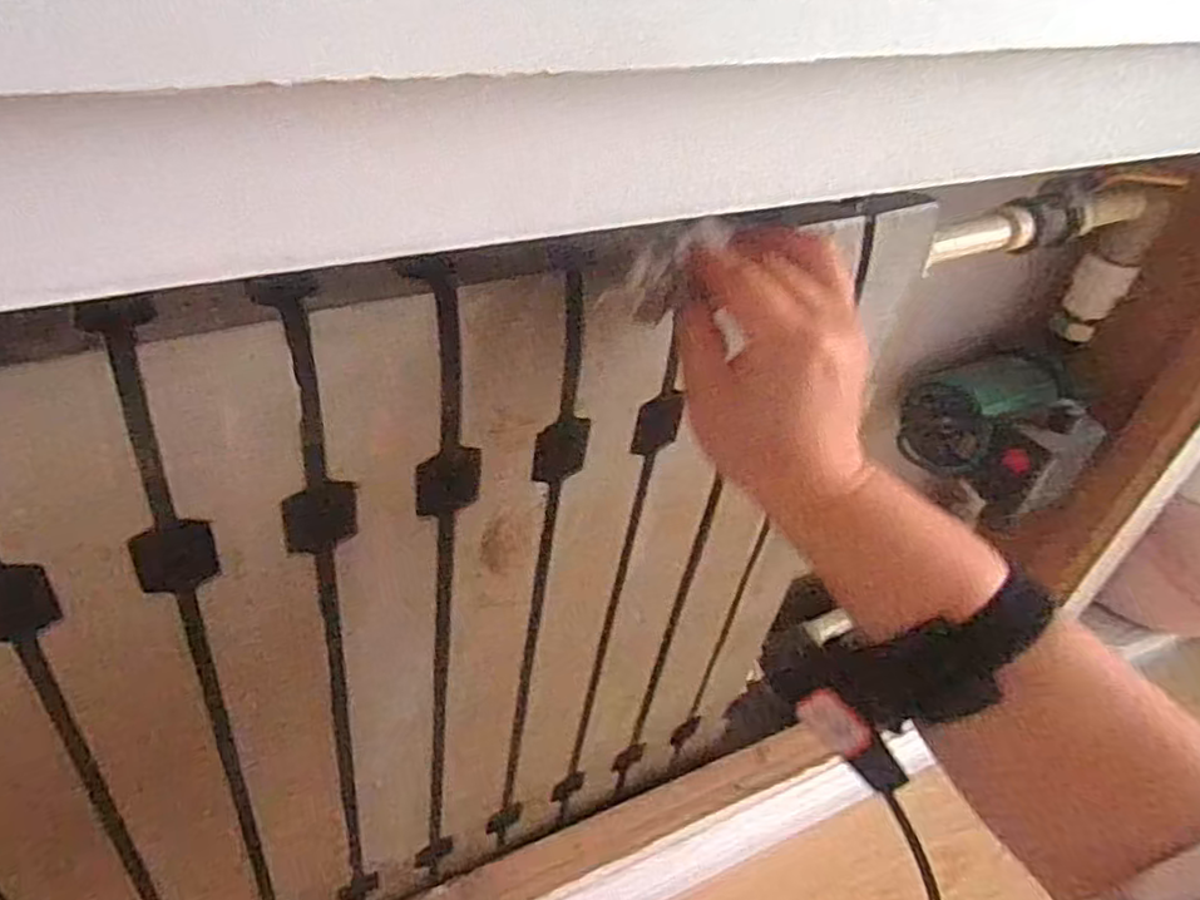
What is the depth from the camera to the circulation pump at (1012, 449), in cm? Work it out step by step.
Edges: (921, 375), (1052, 504)
Actual span across the view ≈ 16.9 cm
Apparent span = √((1052 − 921)² + (504 − 375)²) = 184 px
Focal length ≈ 790 px
Distance = focal length × actual span ÷ apparent span = 790 × 16.9 ÷ 184 = 72.6 cm
